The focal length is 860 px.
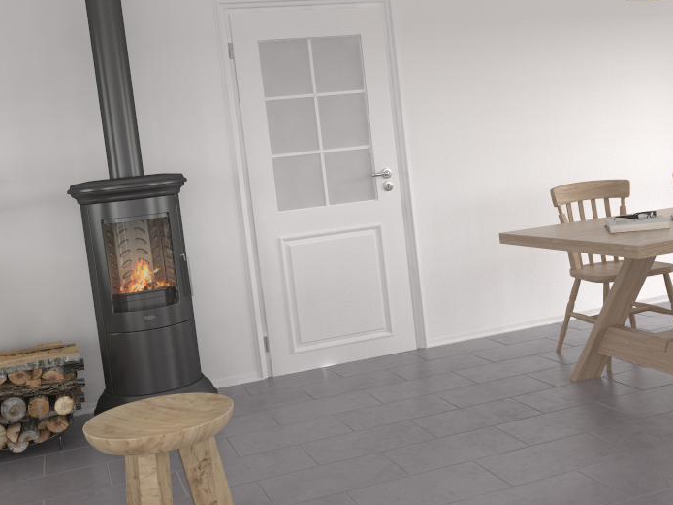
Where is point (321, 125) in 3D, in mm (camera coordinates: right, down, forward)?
(-84, -715, 4853)

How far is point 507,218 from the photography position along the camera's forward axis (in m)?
5.23

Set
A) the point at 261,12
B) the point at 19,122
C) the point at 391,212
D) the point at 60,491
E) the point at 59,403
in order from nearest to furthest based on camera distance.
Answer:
the point at 60,491 < the point at 59,403 < the point at 19,122 < the point at 261,12 < the point at 391,212

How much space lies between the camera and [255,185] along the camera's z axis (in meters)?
4.74

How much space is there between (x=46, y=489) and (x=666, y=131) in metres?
4.28

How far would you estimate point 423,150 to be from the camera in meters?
5.03

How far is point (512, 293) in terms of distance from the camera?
5.27 meters

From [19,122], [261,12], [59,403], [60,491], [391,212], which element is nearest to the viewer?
[60,491]

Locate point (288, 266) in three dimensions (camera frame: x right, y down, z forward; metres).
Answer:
(-0.27, 0.08, 4.83)

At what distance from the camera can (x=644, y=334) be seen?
3.74 meters

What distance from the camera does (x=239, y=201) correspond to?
4704 mm

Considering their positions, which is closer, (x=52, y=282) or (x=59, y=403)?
(x=59, y=403)

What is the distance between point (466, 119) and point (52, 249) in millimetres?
2446

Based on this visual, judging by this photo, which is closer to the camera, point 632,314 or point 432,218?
point 632,314

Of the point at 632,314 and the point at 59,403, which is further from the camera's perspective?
the point at 632,314

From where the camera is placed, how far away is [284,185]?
4809 mm

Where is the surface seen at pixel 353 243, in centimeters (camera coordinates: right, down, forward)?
(10, -5, 493)

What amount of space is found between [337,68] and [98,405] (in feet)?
7.28

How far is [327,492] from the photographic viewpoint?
3.05m

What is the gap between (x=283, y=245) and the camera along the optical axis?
15.8ft

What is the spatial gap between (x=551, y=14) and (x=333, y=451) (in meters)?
3.16

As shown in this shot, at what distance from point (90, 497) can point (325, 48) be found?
2.72 metres

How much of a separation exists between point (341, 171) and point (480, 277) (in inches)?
42.6
